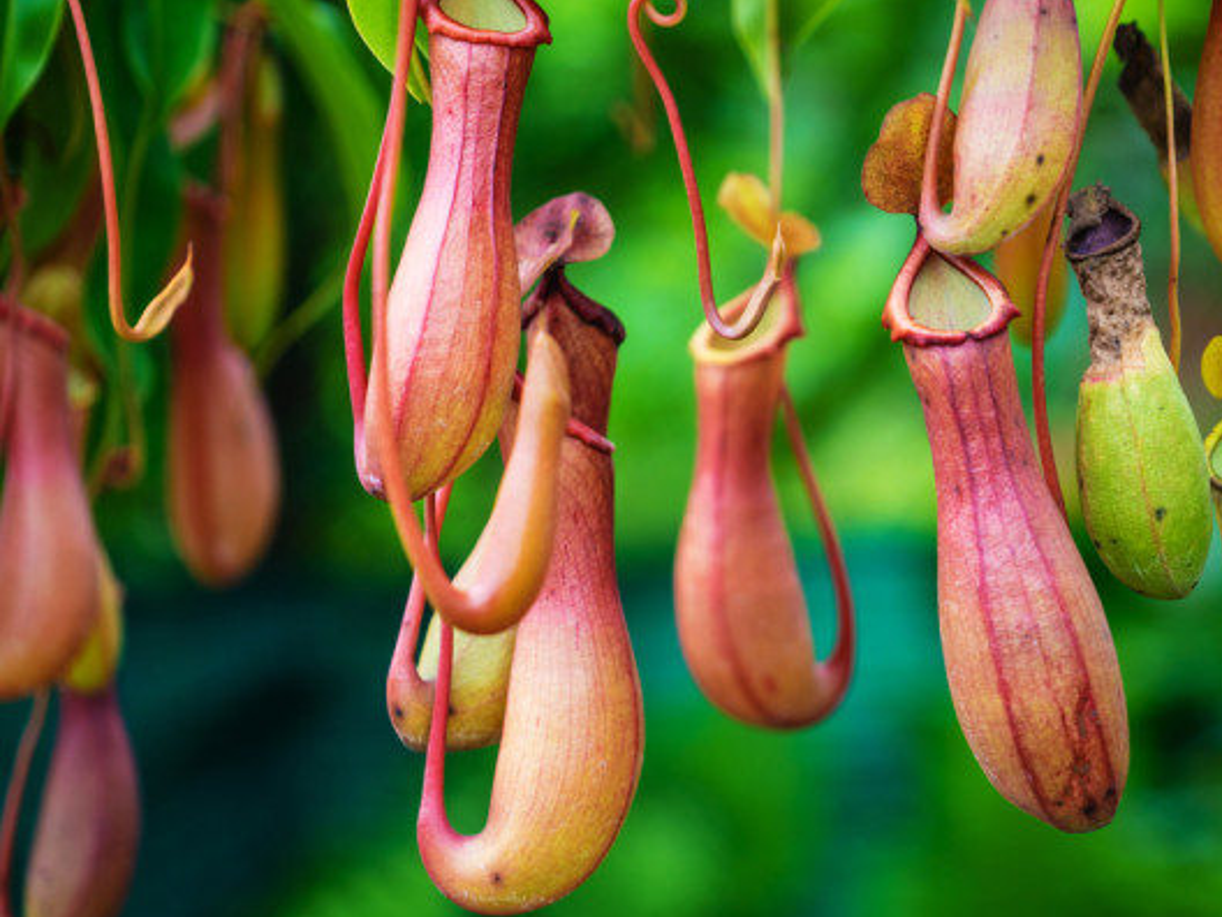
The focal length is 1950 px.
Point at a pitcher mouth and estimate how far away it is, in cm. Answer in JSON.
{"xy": [945, 299], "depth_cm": 44.5}
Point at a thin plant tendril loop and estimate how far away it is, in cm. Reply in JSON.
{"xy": [690, 181], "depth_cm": 43.8}
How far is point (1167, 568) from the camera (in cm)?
42.9
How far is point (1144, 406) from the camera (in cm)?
42.4
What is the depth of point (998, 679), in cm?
41.2
